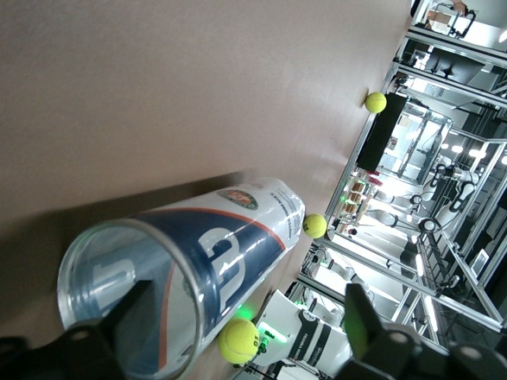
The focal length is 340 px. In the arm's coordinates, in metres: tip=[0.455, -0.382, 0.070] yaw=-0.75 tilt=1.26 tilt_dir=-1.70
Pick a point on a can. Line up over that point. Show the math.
Can: at (225, 246)
Going straight down, the gripper lands at: (232, 292)
Gap right in the picture ≈ 0.016 m, ignoring height (the point only appears left of the landing spot because of the viewpoint)
Gap up in the picture ≈ 0.011 m
Picture right, in the arm's axes = (cos(yaw), sin(yaw)) = (cos(-0.75), sin(-0.75)) = (0.732, -0.682)
Picture up, in the arm's axes = (-sin(yaw), cos(yaw)) = (0.682, 0.732)
Move = gap right × picture right + gap up × picture up = 0.016 × (0.732, -0.682) + 0.011 × (0.682, 0.732) = (0.019, -0.003) m
Goal = tip + move = (0.455, -0.382) + (0.019, -0.003) = (0.474, -0.385) m
Length of the move = √(0.019² + (-0.003)²) = 0.019 m
Already lined up (within 0.02 m)? 0.019 < 0.02, so yes
